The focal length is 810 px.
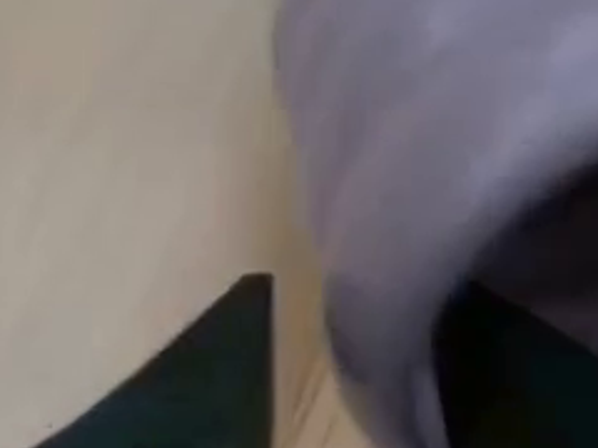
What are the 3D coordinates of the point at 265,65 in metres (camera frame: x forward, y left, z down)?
(0.220, 0.009, -0.044)

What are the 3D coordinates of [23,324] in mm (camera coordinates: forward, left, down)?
(191, 65, 24)

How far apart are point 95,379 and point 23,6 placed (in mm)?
101

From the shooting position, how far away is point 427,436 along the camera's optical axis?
98 millimetres

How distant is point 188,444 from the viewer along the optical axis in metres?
0.06

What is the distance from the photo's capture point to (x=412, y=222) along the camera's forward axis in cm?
8.5

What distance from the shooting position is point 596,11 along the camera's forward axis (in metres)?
0.08

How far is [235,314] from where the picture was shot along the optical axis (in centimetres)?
9.1

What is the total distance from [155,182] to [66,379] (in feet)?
0.17

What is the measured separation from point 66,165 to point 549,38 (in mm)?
147

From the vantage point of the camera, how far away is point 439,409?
99 mm

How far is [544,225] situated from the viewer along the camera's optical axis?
5.17 inches

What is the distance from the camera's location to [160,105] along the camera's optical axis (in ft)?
0.69

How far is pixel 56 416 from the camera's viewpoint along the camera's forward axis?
18.7 centimetres

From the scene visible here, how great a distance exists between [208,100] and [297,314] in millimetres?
61

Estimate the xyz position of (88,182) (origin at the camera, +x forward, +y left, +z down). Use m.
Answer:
(0.203, 0.053, -0.011)

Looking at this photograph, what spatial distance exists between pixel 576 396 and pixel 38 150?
16.3 centimetres

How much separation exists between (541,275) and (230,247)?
0.304 ft
